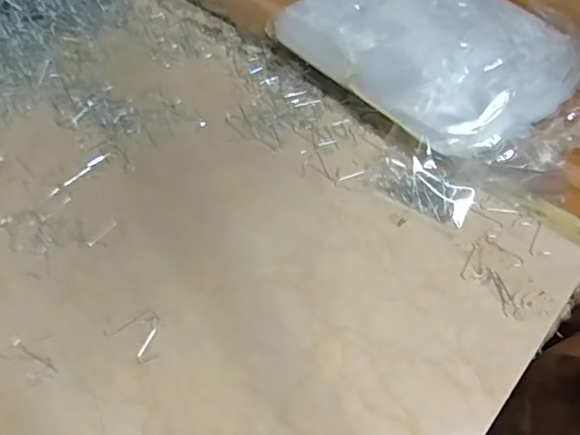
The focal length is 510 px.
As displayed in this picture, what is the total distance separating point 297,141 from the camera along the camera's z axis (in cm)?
47.9

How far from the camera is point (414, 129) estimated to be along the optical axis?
45.2cm

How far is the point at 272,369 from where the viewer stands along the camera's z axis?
1.142 feet

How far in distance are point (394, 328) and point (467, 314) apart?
0.06m

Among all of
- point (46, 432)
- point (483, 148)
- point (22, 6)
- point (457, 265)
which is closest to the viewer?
point (46, 432)

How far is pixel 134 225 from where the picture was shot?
1.390 feet

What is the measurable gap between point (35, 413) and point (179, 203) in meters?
0.18

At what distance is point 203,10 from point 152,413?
44.7 centimetres

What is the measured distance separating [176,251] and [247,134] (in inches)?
5.40

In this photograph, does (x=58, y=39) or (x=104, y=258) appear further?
(x=58, y=39)

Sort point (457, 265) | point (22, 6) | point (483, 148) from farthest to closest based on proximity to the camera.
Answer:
point (22, 6) → point (483, 148) → point (457, 265)

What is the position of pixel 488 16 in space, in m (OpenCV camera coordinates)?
(0.190, -0.192, 0.483)

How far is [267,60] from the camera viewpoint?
54.7 centimetres

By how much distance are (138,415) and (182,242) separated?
0.13 metres

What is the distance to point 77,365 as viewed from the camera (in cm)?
35.6

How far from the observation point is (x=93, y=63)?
547 millimetres

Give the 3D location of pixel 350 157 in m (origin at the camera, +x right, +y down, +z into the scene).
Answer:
(0.056, -0.054, 0.467)

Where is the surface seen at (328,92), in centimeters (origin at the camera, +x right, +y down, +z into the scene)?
(4.0, -12.4, 51.4)

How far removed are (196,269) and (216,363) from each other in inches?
3.04

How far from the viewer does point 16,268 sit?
0.41 metres

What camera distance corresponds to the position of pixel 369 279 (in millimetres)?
392

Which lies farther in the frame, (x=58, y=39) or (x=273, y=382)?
(x=58, y=39)

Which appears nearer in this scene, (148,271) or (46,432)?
(46,432)
